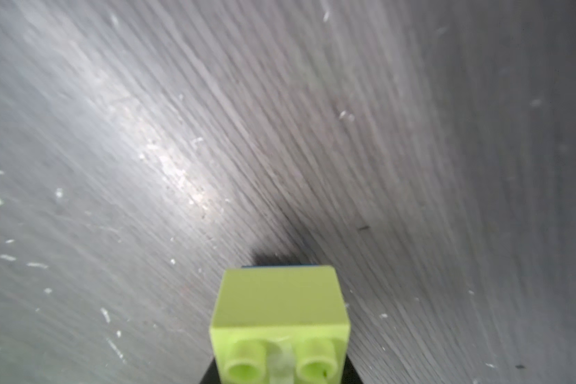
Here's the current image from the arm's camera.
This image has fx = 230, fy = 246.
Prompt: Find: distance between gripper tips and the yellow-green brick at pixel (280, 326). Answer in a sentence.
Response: Measured from the fingertips, the yellow-green brick at pixel (280, 326) is 4.4 cm away.

